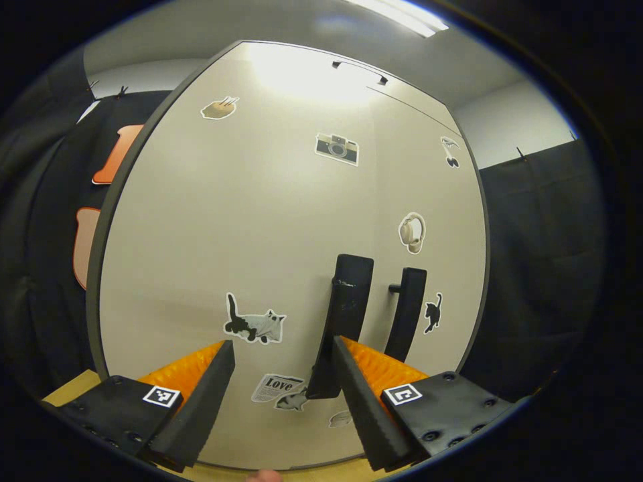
Estimate the camera's range to point <163, 149>.
Answer:
15.0 centimeters.
depth of point <213, 254>
Answer:
15.4 centimeters.
Which lies at the greater depth: point <311, 140> or point <186, 234>?
Answer:
Point <311, 140>.
what is distance between point <311, 140> and point <392, 266>
Answer:
17.0 centimeters.
Looking at this photo, would you say point <254, 119> is nearer to the camera than point <154, 339>? (Y/N)
Answer:
N.
Distance of point <392, 266> from the lens?
Answer:
21.0 centimeters.
How far is point <186, 234> located from point <163, 149>?
Answer:
10.8 centimeters.
